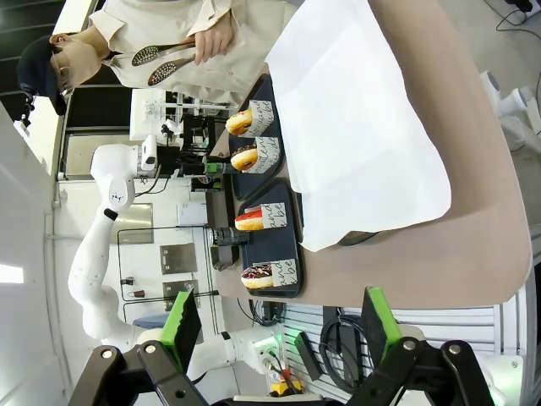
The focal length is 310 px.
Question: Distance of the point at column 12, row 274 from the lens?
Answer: 2.14 metres.

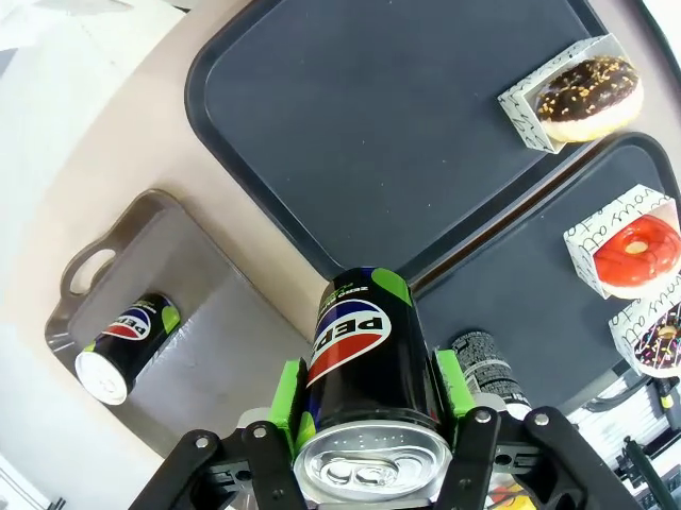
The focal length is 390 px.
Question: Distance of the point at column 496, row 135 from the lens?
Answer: 0.29 metres.

